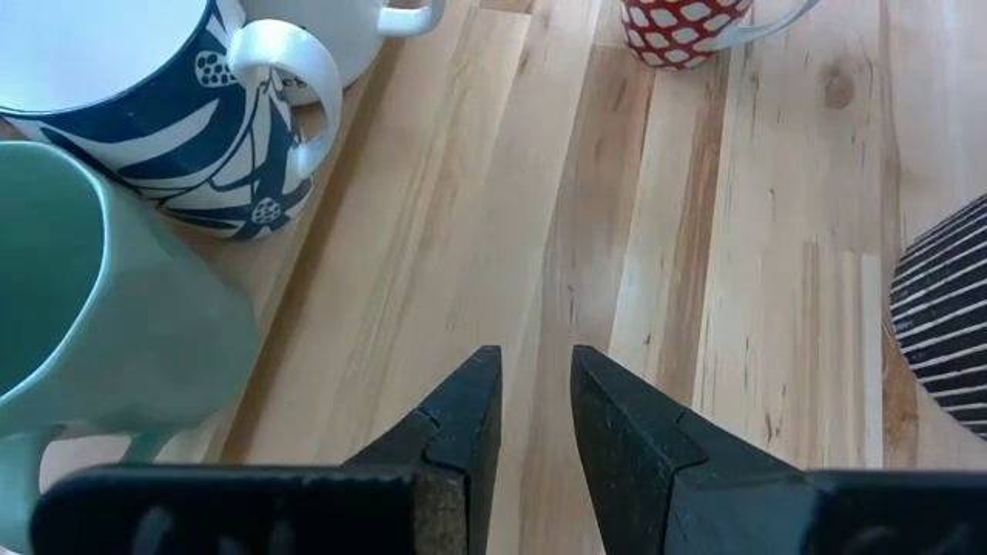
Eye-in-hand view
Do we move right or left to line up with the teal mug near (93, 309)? left
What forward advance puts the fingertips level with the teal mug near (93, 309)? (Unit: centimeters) 2.3 centimeters
